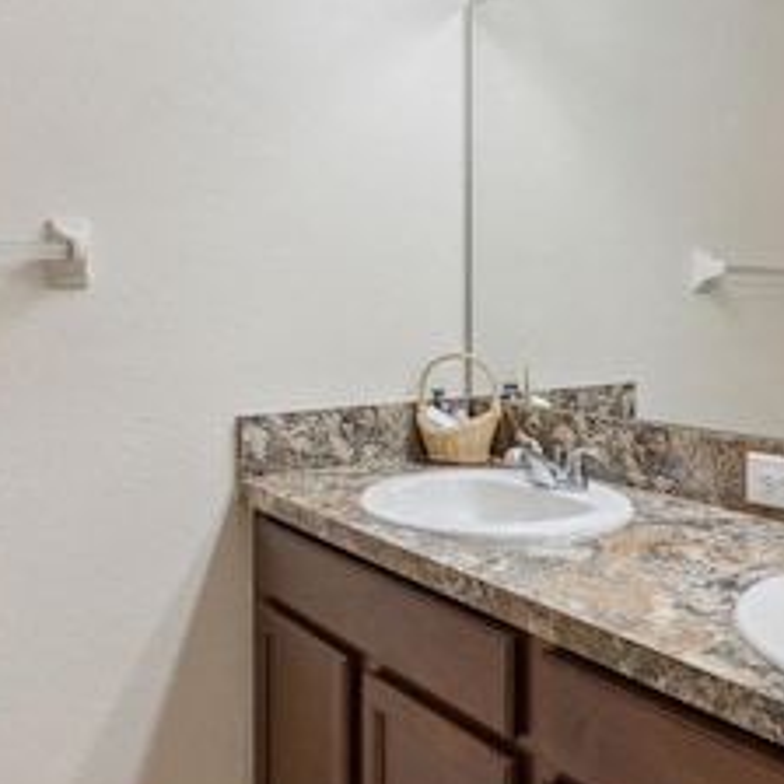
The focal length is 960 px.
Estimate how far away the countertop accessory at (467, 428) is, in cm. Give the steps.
Edge pixels: (457, 351), (457, 466)
Physical size ≈ 24.4 cm
Size in the image = 466 - 351 = 115 px
Distance = focal length * physical size / size in the image = 960 * 24.4 / 115 = 203.7 cm
